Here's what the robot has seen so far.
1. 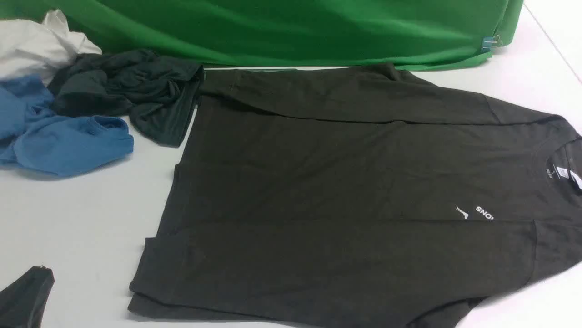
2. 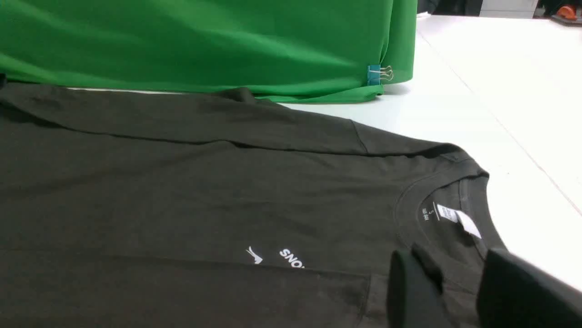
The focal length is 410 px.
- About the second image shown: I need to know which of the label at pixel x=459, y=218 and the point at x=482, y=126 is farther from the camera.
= point at x=482, y=126
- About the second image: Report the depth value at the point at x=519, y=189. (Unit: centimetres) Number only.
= 46
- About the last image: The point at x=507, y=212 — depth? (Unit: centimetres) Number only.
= 42
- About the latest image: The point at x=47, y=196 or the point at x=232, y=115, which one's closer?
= point at x=47, y=196
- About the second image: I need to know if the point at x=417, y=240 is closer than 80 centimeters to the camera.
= yes
